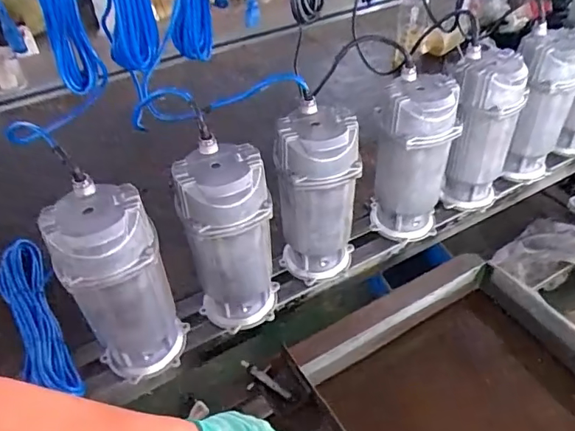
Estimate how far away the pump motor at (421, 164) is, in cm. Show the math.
Opposite edges: (414, 65), (405, 240)
True span ≈ 32.2 cm
Span in pixels = √((414 - 405)² + (240 - 65)²) = 175 px
Focal length ≈ 490 px
Distance = focal length · true span / span in pixels = 490 · 32.2 / 175 = 90.2 cm
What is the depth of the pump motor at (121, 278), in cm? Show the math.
Opposite edges: (72, 179), (141, 379)
True span ≈ 30.4 cm
Span in pixels = √((141 - 72)² + (379 - 179)²) = 212 px
Distance = focal length · true span / span in pixels = 490 · 30.4 / 212 = 70.3 cm
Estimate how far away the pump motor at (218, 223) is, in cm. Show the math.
Opposite edges: (208, 139), (253, 327)
True span ≈ 30.2 cm
Span in pixels = √((253 - 208)² + (327 - 139)²) = 193 px
Distance = focal length · true span / span in pixels = 490 · 30.2 / 193 = 76.7 cm
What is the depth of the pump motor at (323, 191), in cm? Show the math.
Opposite edges: (313, 98), (326, 279)
True span ≈ 30.6 cm
Span in pixels = √((326 - 313)² + (279 - 98)²) = 181 px
Distance = focal length · true span / span in pixels = 490 · 30.6 / 181 = 82.8 cm
